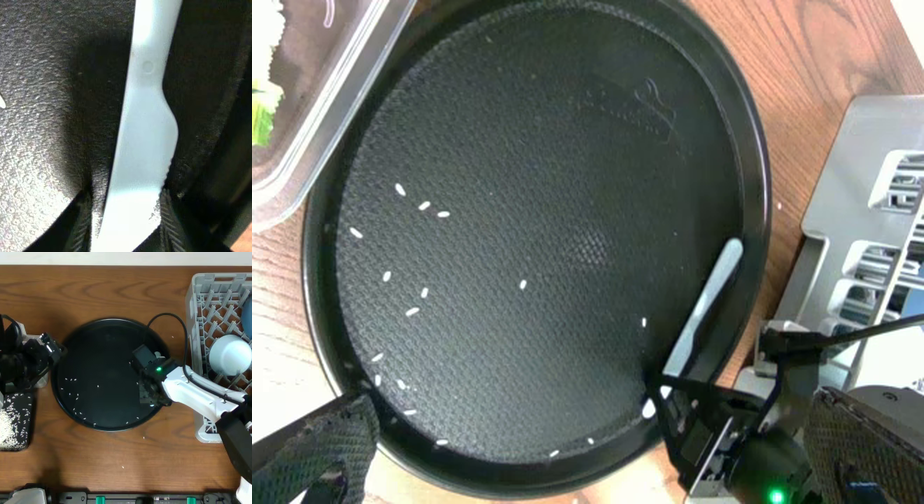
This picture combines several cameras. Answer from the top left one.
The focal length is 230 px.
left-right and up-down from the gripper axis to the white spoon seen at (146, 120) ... right: 0.7 centimetres / up: 3.7 centimetres
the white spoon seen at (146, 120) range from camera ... 8.6 centimetres
